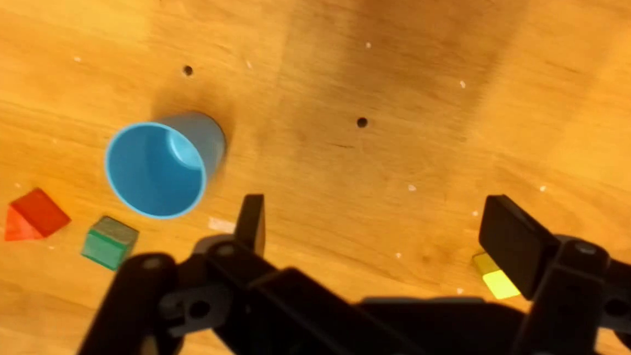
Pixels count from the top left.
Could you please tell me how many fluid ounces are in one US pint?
16 US fluid ounces
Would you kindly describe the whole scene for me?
A black gripper reaches in from the bottom of the view over a light wooden surface. A blue cup lies on the left near a red block and a green block, and a yellow block sits at the right beside one of the gripper's fingers.
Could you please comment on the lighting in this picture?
The lighting is warm and bright, with soft shadows across the wood.
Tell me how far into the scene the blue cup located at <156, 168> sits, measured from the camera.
354 mm
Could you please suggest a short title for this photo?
Gripper Above a Wooden Tabletop
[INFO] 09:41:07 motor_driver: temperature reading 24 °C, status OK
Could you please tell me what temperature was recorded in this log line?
24 °C
